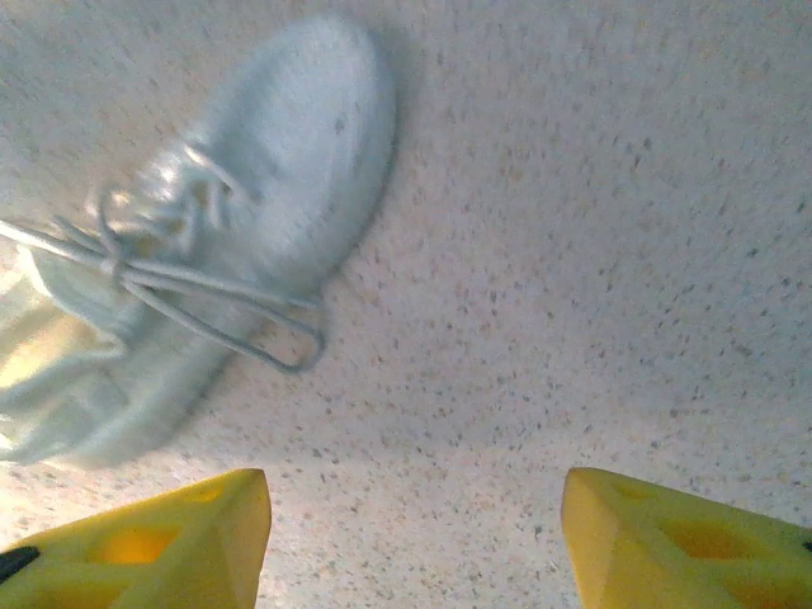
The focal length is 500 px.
what correction lines the end effector up with the shoe at pixel [260, 159]? horizontal and vertical -> 6.8 cm left, 3.4 cm up.
What advance is still needed to bring the fingertips level with the shoe at pixel [260, 159]? -> 16.1 cm.
